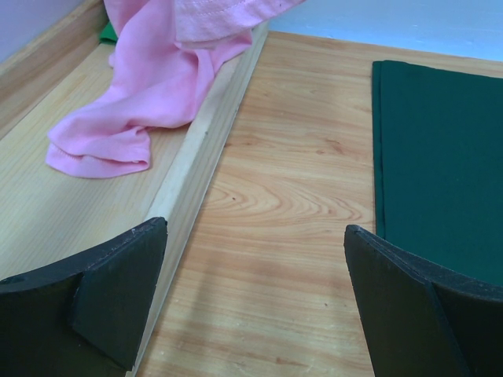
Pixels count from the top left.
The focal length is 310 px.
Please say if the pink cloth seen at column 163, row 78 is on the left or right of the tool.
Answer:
Left.
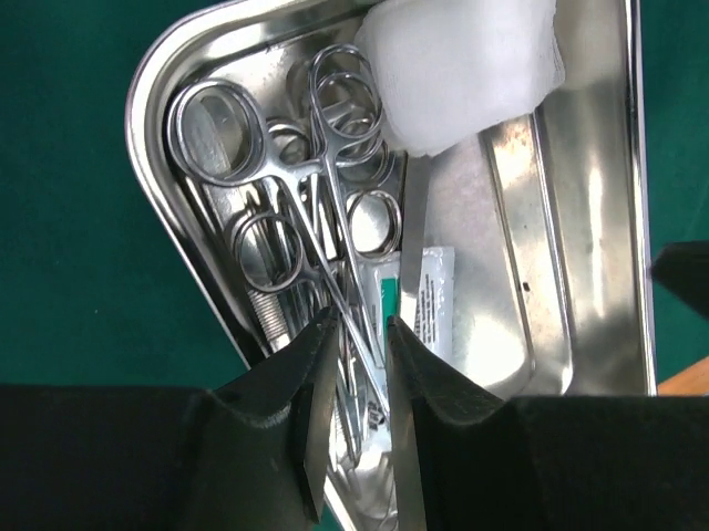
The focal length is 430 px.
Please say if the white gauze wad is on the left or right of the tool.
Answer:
Right.
